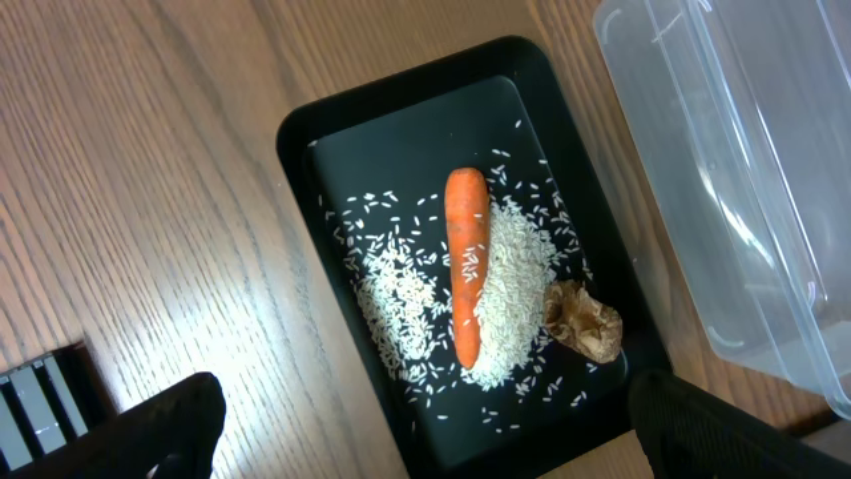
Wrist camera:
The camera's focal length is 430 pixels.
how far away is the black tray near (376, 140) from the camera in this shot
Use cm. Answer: 30.9 cm
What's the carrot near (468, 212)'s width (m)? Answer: 0.024 m
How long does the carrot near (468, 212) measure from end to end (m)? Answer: 0.138 m
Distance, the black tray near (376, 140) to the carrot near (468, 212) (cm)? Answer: 8.5 cm
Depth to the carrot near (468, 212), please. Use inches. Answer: 11.4 in
